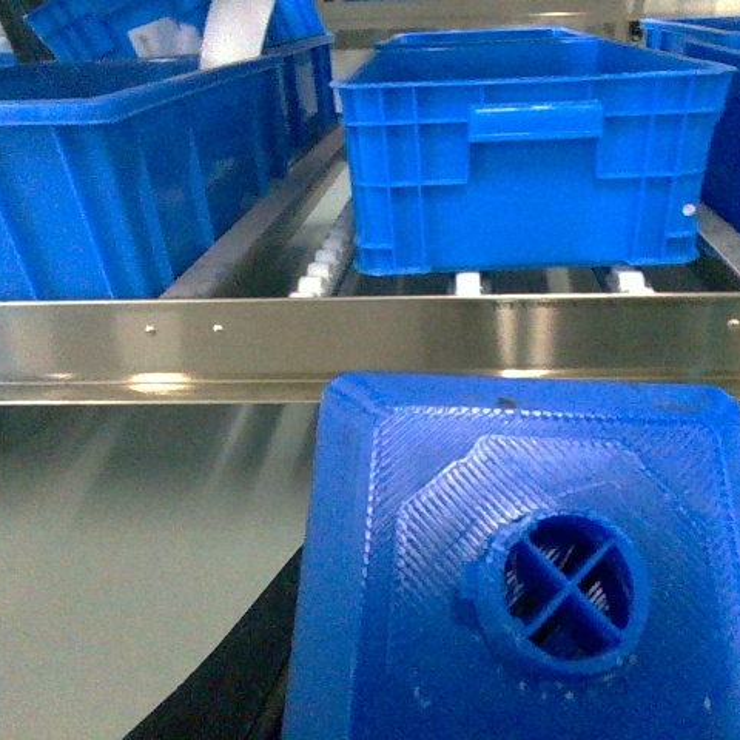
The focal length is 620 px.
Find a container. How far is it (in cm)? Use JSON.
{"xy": [489, 168], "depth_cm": 51.0}
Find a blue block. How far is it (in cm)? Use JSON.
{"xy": [538, 561], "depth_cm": 6.3}
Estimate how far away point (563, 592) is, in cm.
6.2
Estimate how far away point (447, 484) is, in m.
0.06
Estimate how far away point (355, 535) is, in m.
0.06
